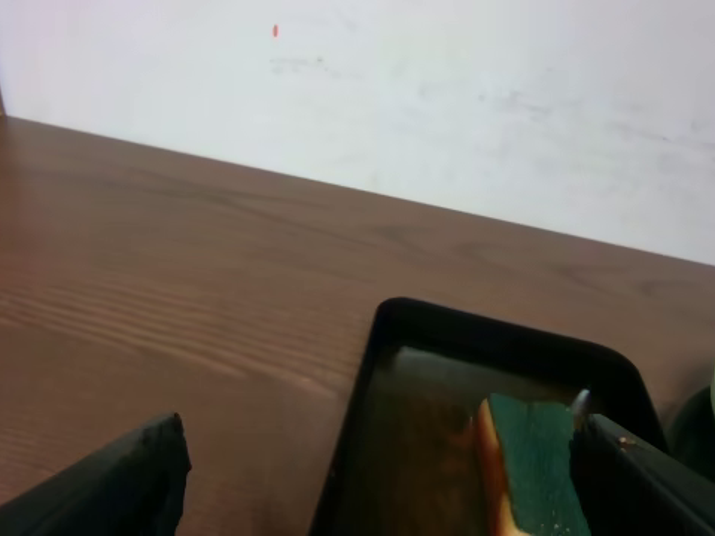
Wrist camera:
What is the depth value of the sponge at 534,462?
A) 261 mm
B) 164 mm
A
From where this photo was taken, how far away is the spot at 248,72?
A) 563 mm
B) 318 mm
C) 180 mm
A
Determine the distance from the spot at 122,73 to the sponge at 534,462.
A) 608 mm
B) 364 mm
A
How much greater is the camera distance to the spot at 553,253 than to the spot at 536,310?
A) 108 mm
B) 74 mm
A
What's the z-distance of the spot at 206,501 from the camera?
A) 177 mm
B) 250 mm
B
